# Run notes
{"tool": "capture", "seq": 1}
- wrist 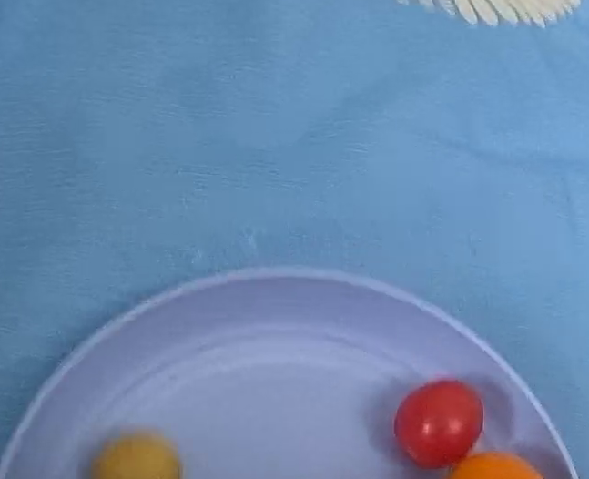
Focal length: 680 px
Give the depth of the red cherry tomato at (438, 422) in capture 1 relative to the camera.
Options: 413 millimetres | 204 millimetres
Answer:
204 millimetres
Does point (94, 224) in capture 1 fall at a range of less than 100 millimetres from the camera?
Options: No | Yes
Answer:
No
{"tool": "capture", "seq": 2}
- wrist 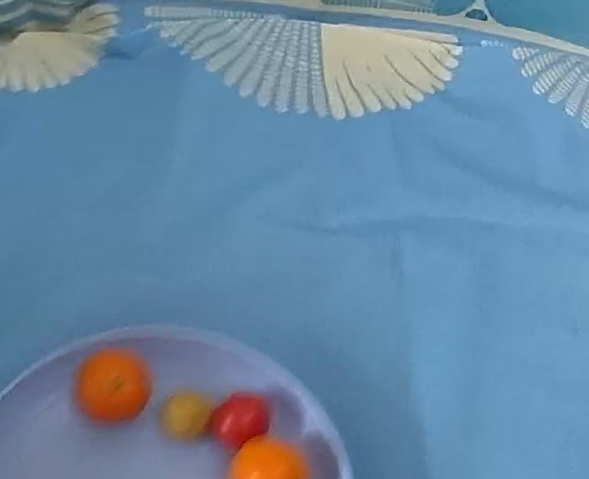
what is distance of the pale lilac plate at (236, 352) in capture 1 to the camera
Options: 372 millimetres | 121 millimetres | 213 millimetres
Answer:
213 millimetres
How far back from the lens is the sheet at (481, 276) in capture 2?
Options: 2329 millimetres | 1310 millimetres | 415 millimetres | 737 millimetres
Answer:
415 millimetres
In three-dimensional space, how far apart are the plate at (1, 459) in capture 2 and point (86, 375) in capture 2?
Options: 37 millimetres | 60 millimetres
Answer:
60 millimetres
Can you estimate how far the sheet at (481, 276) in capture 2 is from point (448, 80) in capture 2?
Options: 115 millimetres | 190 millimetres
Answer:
190 millimetres
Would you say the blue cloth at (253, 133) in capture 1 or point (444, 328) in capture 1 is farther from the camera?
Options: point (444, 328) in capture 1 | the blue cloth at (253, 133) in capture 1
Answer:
the blue cloth at (253, 133) in capture 1
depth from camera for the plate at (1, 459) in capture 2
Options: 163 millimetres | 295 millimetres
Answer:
295 millimetres
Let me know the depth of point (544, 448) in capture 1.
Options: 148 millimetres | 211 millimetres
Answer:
211 millimetres
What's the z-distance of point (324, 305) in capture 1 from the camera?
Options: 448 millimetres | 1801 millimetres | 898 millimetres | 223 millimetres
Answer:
223 millimetres
